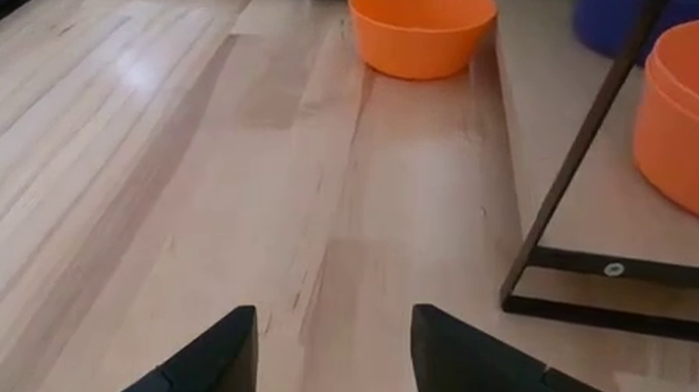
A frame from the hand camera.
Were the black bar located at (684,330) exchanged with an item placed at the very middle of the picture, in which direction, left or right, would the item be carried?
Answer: right
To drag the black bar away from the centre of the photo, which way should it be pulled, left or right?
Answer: right
